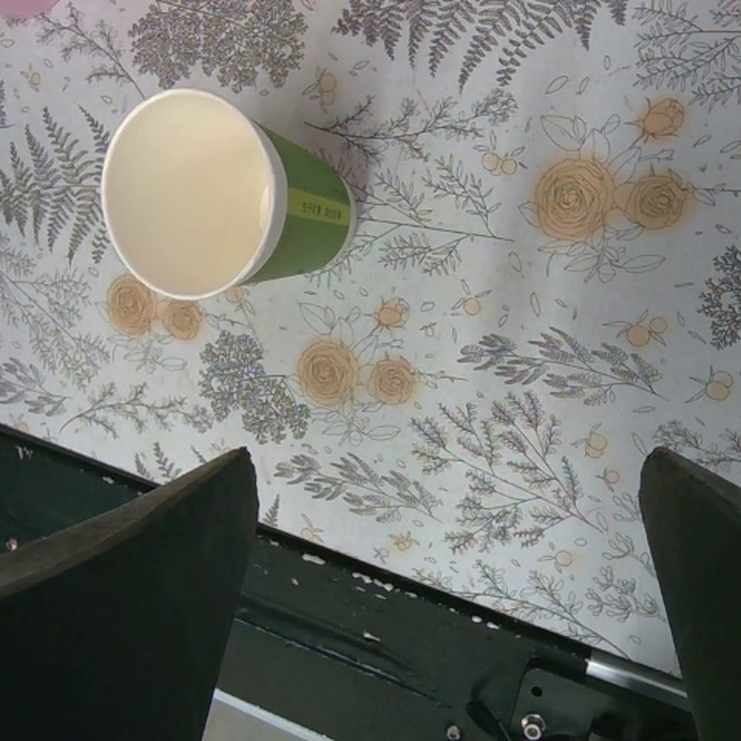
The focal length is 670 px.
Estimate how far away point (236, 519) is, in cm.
13.4
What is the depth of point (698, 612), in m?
0.114
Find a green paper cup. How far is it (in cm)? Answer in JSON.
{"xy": [229, 204], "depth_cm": 34.5}
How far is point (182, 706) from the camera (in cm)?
10.8
